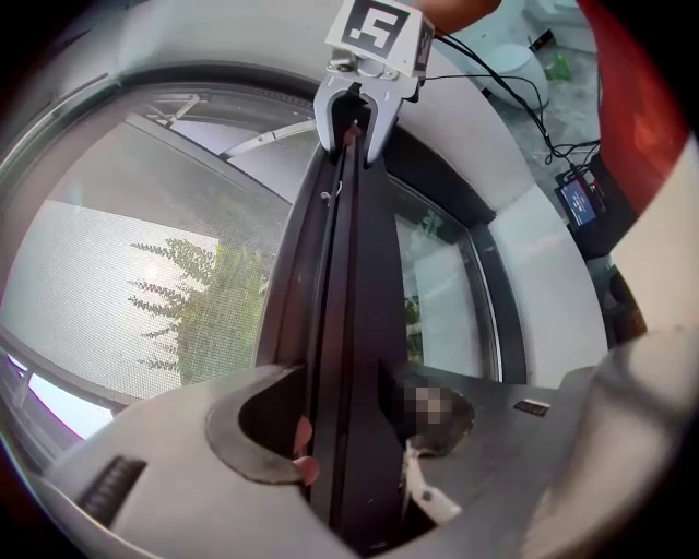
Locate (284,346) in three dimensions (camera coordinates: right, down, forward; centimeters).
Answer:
(-4.1, 4.3, 10.0)

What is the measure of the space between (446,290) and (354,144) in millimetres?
714

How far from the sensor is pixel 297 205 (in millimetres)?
133

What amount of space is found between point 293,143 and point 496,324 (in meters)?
0.878

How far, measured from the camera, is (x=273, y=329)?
0.101m

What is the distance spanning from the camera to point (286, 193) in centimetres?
52.4

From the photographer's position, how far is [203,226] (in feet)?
1.170

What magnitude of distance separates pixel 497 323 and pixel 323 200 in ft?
2.240

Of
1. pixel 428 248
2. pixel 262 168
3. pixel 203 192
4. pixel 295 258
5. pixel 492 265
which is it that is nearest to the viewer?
pixel 295 258

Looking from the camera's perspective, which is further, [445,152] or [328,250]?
[445,152]

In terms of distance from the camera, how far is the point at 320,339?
107mm

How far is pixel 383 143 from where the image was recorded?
0.542 feet

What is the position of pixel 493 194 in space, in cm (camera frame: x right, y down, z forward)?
(55.7, -32.7, 47.5)

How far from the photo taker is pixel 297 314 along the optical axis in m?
0.108

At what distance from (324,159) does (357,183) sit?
0.053m

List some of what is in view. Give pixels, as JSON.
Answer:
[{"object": "dark screen bar", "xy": [351, 326]}]

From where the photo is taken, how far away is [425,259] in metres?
0.839

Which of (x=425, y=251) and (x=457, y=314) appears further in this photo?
(x=425, y=251)
